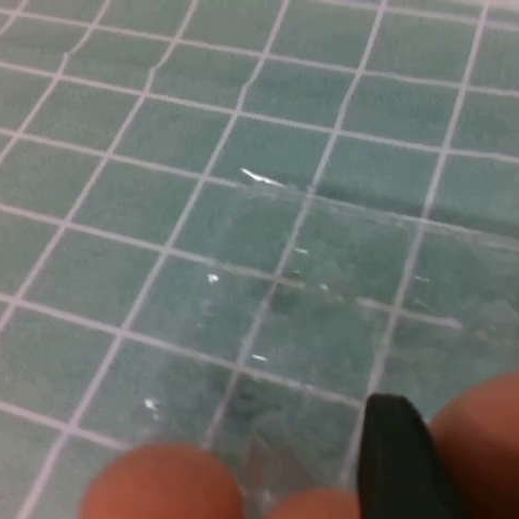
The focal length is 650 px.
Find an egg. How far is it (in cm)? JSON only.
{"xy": [167, 480], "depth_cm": 17.5}
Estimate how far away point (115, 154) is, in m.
0.30
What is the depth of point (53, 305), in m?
0.26
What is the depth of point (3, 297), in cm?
26.3
